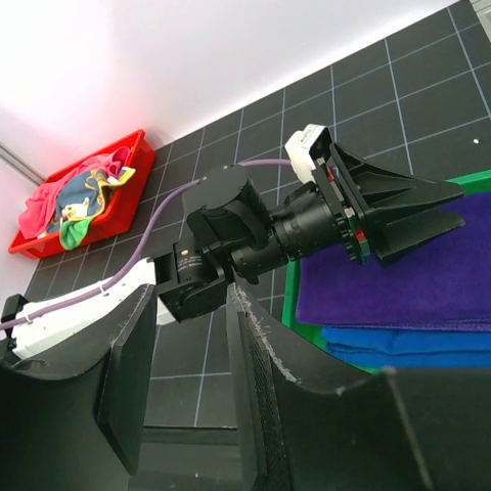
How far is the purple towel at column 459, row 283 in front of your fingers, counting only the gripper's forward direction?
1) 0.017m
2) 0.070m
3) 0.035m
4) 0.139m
4)
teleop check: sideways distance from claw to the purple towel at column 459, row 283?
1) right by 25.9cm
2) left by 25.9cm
1)
